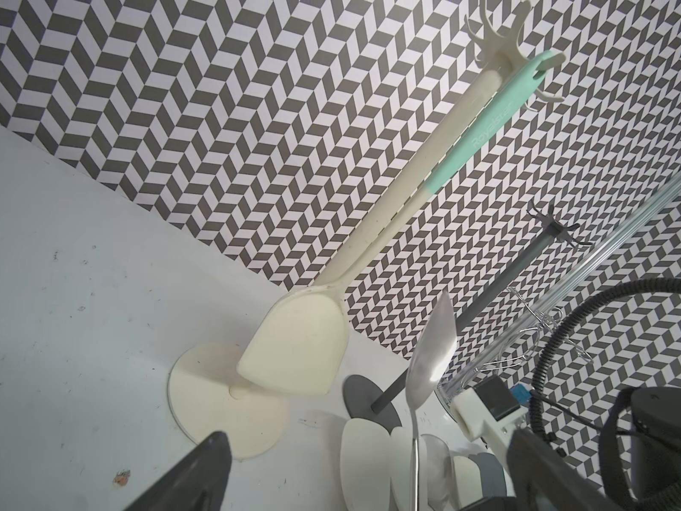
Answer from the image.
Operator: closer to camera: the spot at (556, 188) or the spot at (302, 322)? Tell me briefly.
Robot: The spot at (302, 322) is nearer the lens.
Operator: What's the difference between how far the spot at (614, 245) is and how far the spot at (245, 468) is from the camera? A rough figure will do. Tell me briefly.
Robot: It's 19 inches farther away.
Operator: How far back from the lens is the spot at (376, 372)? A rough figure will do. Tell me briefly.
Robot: It's about 24 inches away.
